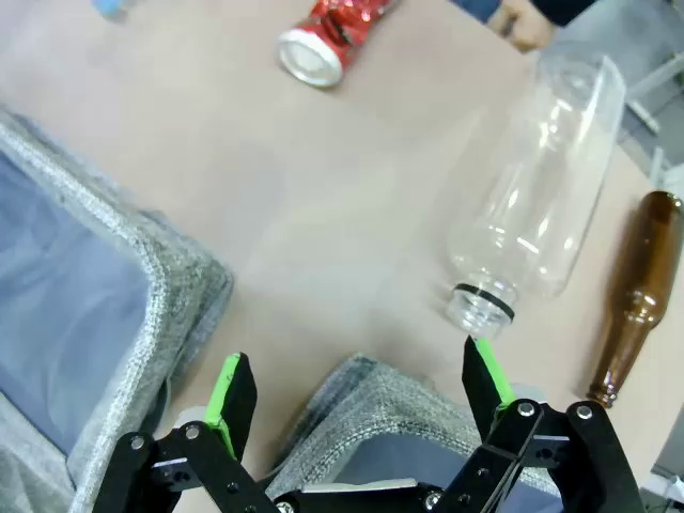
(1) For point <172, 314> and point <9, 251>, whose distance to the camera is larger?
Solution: point <9, 251>
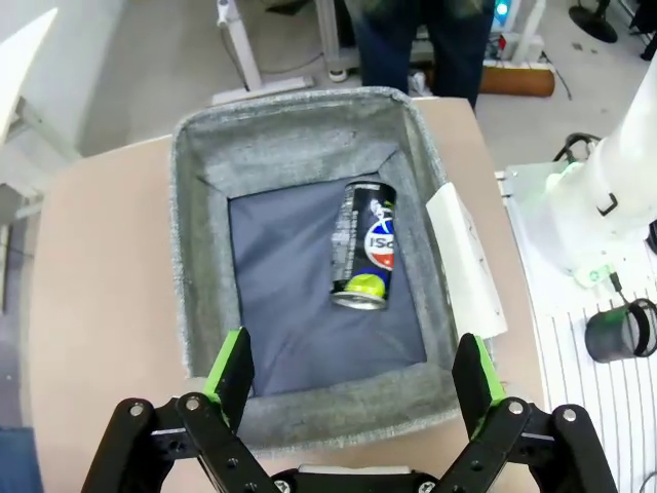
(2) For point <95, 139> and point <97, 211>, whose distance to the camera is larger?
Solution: point <95, 139>
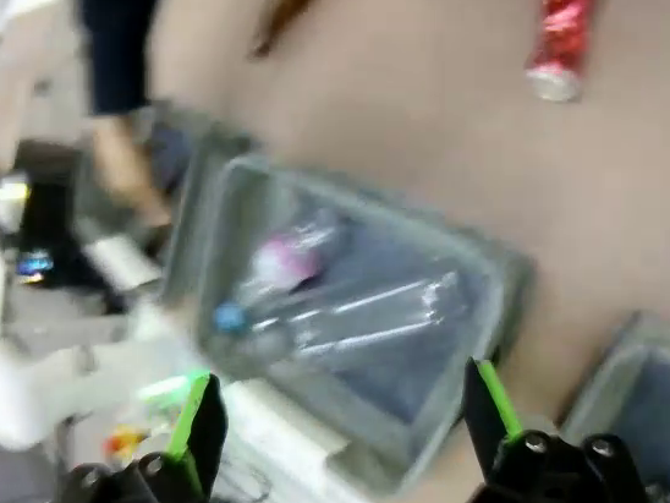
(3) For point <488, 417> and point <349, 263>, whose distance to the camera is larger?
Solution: point <349, 263>
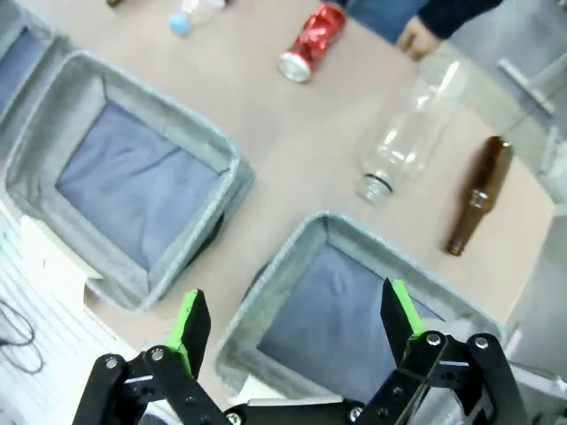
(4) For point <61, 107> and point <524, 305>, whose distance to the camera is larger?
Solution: point <524, 305>
